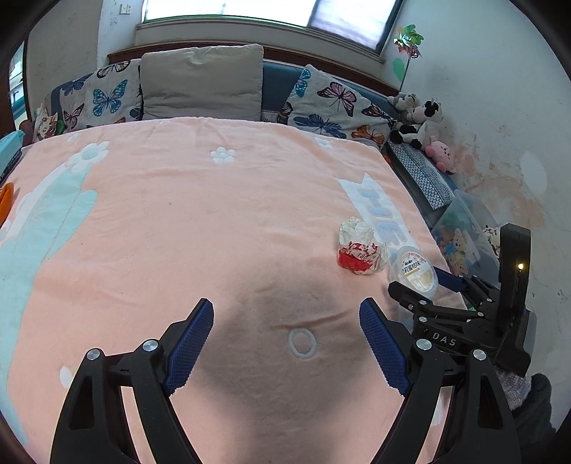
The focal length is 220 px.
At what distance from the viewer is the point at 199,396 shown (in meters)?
0.130

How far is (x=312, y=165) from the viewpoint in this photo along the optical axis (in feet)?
1.136

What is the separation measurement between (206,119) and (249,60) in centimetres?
67.6

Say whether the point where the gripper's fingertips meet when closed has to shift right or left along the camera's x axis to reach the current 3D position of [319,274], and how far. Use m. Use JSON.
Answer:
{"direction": "right", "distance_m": 0.037}

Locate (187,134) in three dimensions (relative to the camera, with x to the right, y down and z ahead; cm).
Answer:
(-16.9, -18.9, 32.4)

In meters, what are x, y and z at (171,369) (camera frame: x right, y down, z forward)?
(-0.040, 0.045, 0.062)

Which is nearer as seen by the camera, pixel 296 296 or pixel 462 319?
pixel 462 319

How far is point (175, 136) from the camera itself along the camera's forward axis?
1.028 ft

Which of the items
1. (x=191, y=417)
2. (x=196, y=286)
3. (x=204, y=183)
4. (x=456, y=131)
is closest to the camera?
(x=191, y=417)

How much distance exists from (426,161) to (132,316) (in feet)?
4.182

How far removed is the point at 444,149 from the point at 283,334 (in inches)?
48.96

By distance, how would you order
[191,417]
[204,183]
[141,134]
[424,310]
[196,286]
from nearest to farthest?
[191,417] < [424,310] < [196,286] < [204,183] < [141,134]

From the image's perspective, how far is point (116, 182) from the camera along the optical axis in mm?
228

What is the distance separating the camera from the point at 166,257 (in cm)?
19.3

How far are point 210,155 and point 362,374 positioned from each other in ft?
1.116

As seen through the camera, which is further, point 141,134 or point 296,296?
point 141,134

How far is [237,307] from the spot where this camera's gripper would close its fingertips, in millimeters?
70

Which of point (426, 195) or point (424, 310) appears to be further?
point (426, 195)

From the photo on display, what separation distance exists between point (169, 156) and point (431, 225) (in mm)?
1056

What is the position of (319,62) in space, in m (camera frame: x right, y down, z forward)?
(0.219, -1.143, 1.038)

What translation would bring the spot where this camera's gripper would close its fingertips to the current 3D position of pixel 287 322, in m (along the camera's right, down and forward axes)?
(0.002, 0.036, 0.056)

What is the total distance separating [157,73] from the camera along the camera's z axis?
65.1 centimetres

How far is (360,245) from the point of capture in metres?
0.202

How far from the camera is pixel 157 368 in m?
0.060

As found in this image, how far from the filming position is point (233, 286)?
0.638 feet

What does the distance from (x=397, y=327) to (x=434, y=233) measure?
954 mm

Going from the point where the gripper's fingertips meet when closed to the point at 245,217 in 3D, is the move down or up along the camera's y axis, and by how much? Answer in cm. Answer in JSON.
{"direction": "up", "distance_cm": 6.4}
